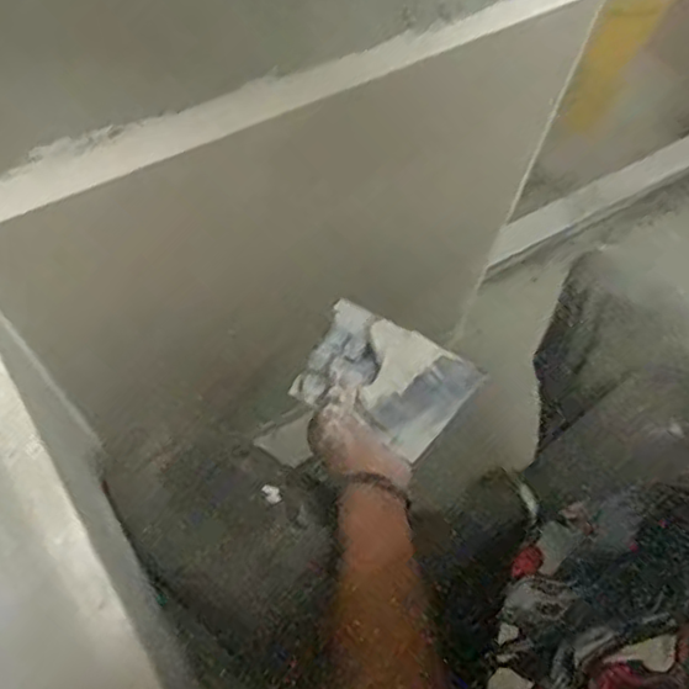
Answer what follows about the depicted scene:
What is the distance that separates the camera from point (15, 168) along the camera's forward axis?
46.9cm

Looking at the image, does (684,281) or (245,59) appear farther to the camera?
(684,281)

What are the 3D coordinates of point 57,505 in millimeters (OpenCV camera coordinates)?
(-152, 85, 404)

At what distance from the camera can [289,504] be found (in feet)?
1.886

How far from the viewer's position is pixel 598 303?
0.724 metres

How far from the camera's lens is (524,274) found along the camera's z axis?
46.96 inches

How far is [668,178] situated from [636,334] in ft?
2.228

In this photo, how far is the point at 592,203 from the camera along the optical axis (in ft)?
4.040

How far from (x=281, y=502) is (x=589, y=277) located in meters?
0.395

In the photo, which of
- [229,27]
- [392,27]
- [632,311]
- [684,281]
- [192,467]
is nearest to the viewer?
[229,27]

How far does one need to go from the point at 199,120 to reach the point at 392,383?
0.830ft

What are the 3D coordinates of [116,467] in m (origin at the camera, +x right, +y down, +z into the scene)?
(-0.178, 0.096, 0.597)

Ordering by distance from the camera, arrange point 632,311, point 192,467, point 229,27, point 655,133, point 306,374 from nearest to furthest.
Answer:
point 229,27 < point 192,467 < point 306,374 < point 632,311 < point 655,133

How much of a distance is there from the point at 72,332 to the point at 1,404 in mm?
347

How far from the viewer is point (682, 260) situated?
4.073ft

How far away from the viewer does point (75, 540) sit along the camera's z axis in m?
0.394

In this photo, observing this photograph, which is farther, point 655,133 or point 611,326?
point 655,133

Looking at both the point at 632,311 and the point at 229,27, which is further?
the point at 632,311

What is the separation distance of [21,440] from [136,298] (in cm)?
39.4

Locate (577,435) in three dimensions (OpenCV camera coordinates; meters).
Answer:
(0.206, 0.081, 0.678)

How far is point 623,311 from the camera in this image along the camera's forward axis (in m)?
0.717

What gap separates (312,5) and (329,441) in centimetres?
29.8

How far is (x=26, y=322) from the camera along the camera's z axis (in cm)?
71.9
